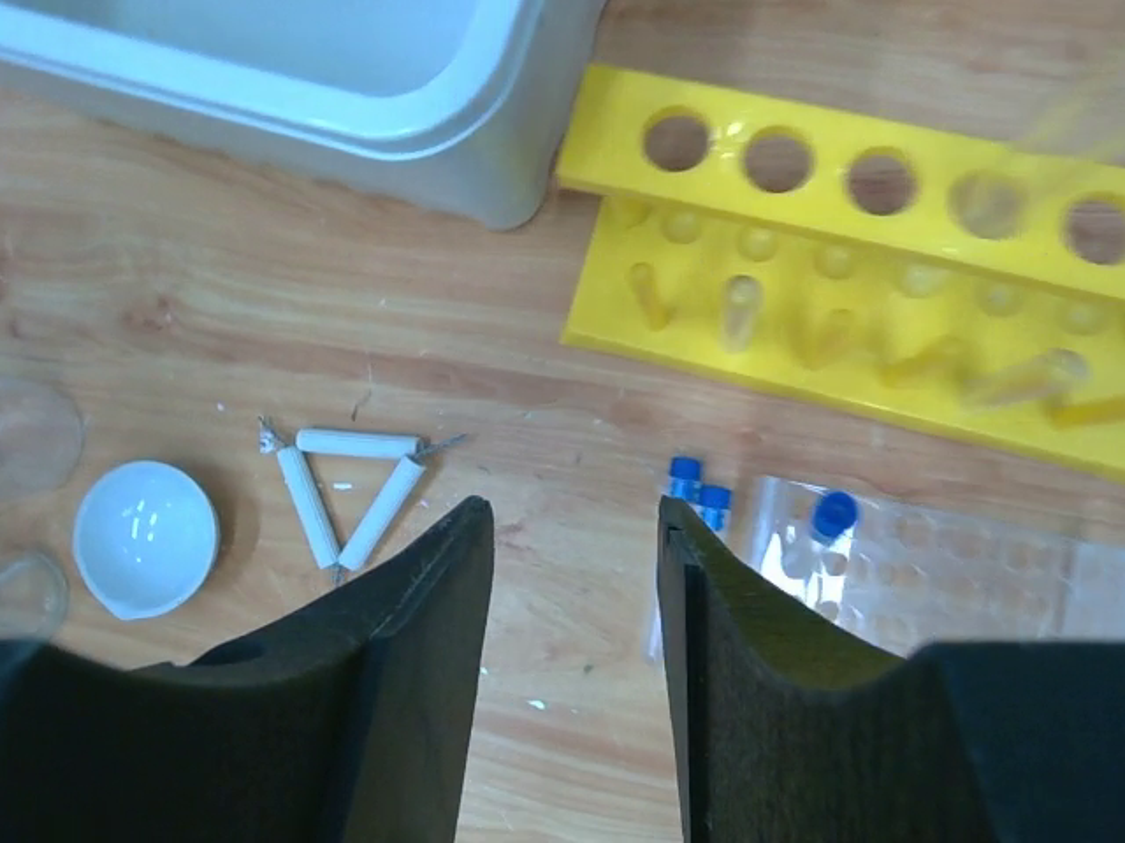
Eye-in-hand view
To pick up the white round dish seen at (148, 518), how wide is it across? Use a full sentence.
Answer: In reality, the white round dish seen at (148, 518) is 64mm wide.
So how far away from us is the yellow test tube rack in this picture? Use a full sentence.
Answer: The yellow test tube rack appears at a camera distance of 295mm.
